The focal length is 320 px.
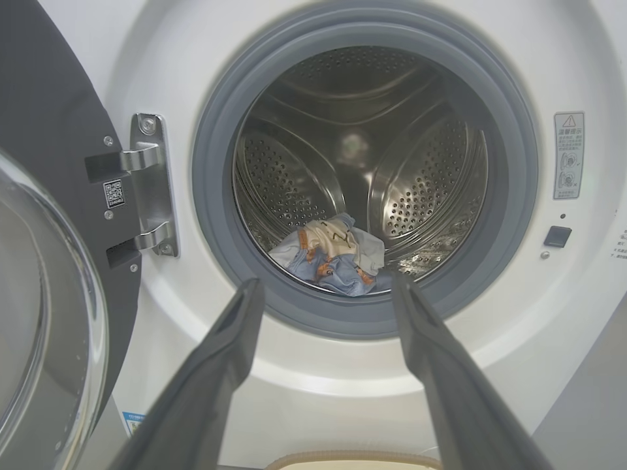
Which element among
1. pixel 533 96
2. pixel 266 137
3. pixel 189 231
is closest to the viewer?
pixel 533 96

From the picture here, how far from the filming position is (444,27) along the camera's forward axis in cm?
22.3

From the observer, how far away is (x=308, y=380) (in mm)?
400

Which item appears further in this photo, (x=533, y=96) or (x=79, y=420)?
(x=533, y=96)

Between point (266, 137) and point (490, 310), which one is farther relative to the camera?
point (266, 137)

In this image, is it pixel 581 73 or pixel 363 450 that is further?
pixel 363 450

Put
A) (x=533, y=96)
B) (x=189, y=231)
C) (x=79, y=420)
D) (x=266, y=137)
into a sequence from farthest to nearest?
(x=266, y=137)
(x=189, y=231)
(x=533, y=96)
(x=79, y=420)

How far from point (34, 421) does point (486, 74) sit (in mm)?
389

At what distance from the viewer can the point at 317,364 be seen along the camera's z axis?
397 mm

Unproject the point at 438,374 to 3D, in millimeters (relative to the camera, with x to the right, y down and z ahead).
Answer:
(26, 29, 64)

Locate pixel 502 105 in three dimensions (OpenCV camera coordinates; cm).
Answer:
(15.3, -10.5, 24.2)

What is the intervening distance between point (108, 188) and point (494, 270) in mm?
356

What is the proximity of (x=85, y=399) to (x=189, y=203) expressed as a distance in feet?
0.594

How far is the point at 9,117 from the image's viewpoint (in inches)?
6.77

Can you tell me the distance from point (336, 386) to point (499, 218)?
274 millimetres

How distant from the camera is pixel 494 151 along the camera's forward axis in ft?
0.911

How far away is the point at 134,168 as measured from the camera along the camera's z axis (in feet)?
0.887

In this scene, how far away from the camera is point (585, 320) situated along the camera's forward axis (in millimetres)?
317

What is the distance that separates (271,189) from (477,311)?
408 mm

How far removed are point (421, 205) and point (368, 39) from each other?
409mm

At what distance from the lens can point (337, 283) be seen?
0.443 metres

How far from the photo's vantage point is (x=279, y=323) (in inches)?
14.82

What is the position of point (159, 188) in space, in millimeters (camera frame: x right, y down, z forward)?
(-140, -43, 301)
